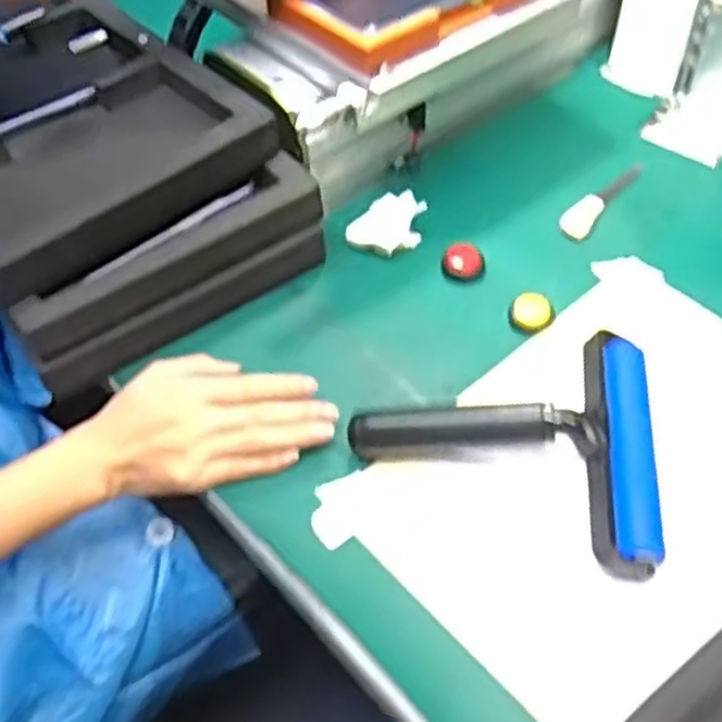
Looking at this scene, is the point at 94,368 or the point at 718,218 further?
the point at 718,218

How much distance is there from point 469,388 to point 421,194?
18.8cm

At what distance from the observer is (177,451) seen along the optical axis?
1.640 feet

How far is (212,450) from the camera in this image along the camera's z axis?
1.659 feet

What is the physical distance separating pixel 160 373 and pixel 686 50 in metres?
0.51

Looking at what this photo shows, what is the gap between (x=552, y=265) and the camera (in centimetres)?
62.1

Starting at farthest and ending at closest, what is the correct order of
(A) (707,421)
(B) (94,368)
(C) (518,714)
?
(B) (94,368) > (A) (707,421) > (C) (518,714)

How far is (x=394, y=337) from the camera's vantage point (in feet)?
1.93

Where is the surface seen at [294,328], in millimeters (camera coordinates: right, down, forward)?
(-47, -22, 593)

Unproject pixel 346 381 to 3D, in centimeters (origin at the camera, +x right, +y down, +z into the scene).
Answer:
(-1.0, 1.4, 56.0)

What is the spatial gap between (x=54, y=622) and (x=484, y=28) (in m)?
0.52

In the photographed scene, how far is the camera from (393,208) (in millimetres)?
654

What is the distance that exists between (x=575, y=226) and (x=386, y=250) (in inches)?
5.82

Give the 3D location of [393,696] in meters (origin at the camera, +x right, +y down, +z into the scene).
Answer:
(0.017, 0.178, 0.429)

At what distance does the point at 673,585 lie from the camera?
447 millimetres

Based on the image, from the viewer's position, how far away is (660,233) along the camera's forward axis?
645 millimetres

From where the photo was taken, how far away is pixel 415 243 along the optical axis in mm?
640

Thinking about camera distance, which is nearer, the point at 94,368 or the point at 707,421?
the point at 707,421

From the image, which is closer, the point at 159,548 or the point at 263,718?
the point at 159,548

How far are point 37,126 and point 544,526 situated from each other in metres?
0.46

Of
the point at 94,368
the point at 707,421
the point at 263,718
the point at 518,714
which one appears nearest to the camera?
the point at 518,714

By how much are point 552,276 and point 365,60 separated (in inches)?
7.86

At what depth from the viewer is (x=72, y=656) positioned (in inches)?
22.96
